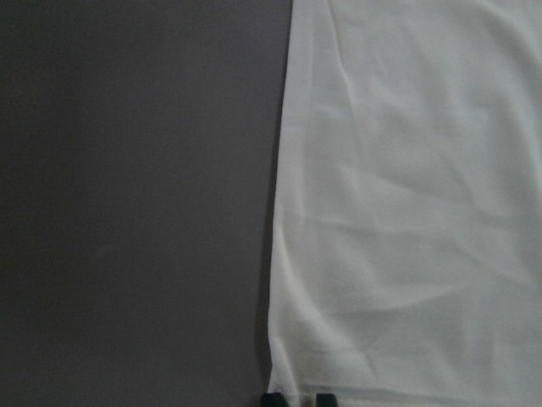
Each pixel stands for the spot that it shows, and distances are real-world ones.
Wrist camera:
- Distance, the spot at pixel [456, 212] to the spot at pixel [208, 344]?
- 0.113 m
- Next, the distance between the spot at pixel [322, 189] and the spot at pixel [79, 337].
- 0.110 m
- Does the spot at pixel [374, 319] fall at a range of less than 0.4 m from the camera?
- yes
